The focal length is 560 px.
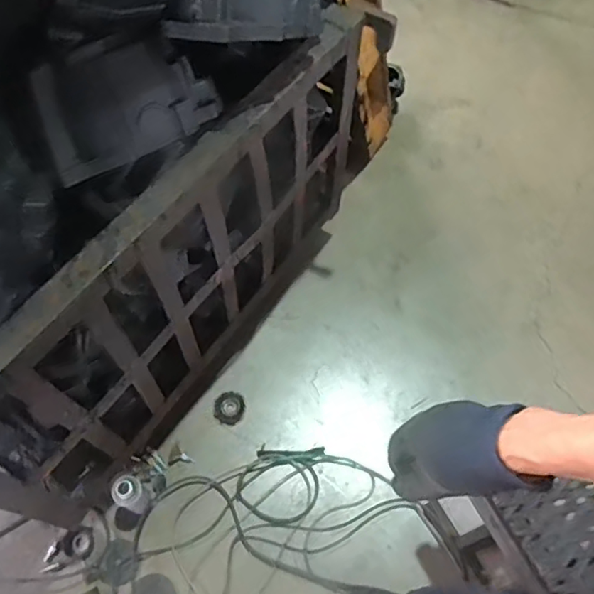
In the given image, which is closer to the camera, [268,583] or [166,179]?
[166,179]

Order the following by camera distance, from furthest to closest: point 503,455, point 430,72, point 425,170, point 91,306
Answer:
point 430,72 → point 425,170 → point 91,306 → point 503,455

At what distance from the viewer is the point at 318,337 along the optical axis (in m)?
1.427

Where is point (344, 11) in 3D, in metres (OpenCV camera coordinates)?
(0.090, -0.534, 1.055)

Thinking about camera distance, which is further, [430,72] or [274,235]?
[430,72]

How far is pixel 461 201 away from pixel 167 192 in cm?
103.5

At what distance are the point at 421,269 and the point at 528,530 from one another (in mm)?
742

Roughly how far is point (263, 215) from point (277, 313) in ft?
1.267

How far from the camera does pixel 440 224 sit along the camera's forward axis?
1573 mm

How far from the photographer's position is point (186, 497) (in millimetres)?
1222

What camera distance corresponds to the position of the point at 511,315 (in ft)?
4.838

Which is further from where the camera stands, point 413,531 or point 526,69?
point 526,69

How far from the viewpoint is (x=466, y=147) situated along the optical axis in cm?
173.4

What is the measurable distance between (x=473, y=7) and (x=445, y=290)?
3.982ft

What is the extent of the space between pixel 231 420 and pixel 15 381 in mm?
650

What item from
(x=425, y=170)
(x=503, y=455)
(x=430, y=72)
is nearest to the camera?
(x=503, y=455)

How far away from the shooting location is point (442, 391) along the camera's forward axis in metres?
1.385

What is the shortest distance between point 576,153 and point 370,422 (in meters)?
1.151

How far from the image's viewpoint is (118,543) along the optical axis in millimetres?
1172

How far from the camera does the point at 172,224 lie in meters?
0.843

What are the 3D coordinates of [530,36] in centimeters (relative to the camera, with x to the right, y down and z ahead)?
(83.1, -92.8, 202.3)

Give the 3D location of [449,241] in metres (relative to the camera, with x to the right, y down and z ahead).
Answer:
(0.420, -0.152, 1.556)

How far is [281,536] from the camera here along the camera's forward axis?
120.0 centimetres
